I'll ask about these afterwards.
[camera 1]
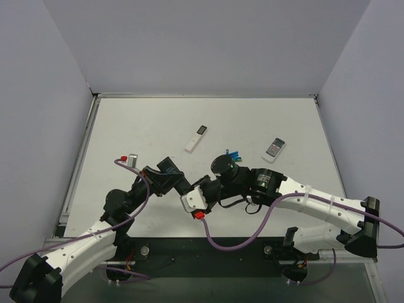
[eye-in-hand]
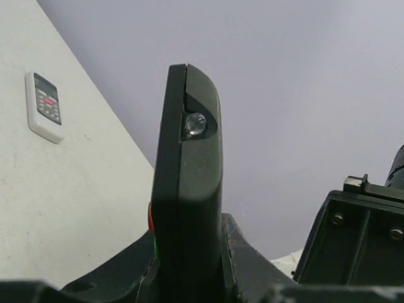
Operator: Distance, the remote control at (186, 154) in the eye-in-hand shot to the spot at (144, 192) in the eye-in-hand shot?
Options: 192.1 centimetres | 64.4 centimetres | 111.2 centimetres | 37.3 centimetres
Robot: 64.4 centimetres
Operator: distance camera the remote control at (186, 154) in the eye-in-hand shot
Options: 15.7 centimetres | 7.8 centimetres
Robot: 7.8 centimetres
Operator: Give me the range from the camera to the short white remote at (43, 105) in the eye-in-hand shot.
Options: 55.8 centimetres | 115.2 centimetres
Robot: 55.8 centimetres
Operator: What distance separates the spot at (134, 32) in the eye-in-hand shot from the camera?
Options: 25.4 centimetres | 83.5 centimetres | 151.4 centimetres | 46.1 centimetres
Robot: 83.5 centimetres
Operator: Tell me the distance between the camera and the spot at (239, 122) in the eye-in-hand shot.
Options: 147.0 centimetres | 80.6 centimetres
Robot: 80.6 centimetres
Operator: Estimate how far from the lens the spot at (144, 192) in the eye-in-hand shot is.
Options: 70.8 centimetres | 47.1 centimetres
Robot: 70.8 centimetres
